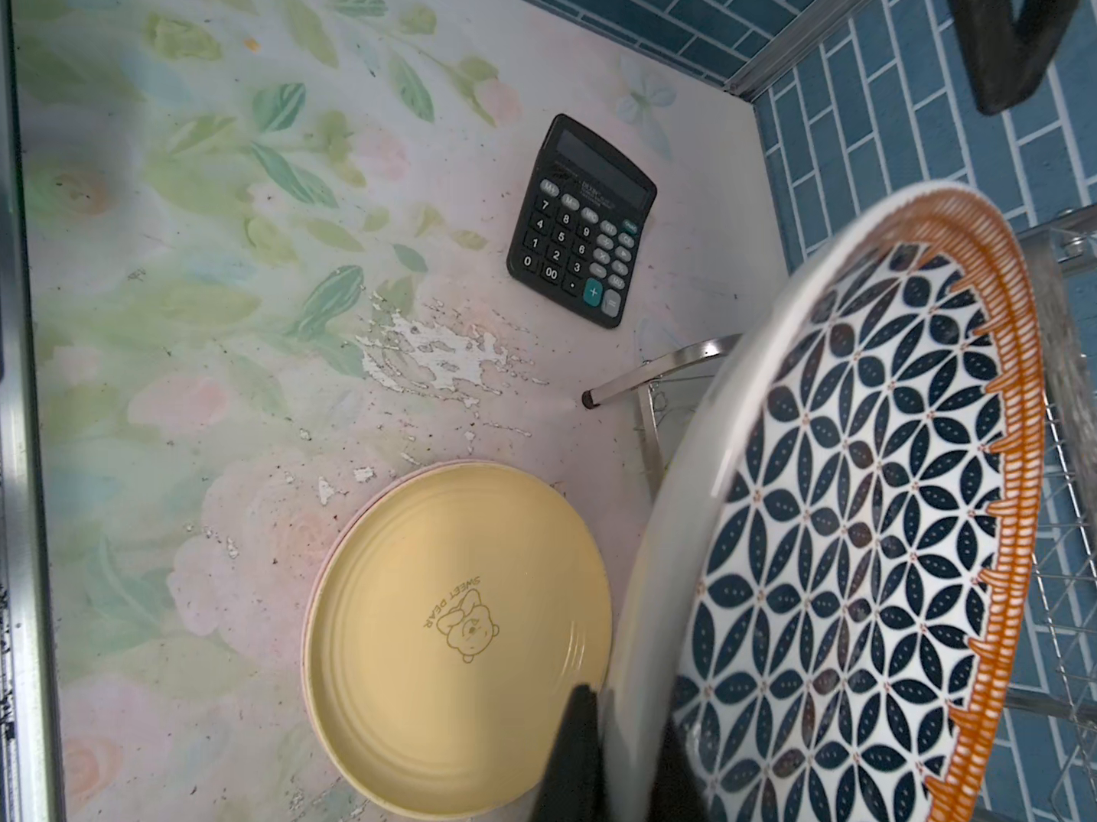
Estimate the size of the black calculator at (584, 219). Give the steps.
Real size ≈ 15.2 cm
Opposite edges: (559, 304), (607, 142)
Size in pixels = sqrt((607 - 559)^2 + (304 - 142)^2) = 169 px
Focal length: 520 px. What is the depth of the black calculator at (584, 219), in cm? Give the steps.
Depth = focal length * real size / size in pixels = 520 * 15.2 / 169 = 46.8 cm
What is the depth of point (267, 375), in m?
0.32
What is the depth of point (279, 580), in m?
0.30
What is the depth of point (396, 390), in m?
0.36
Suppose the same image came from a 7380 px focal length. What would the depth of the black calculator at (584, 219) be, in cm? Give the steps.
Depth = focal length * real size / size in pixels = 7380 * 15.2 / 169 = 663.8 cm
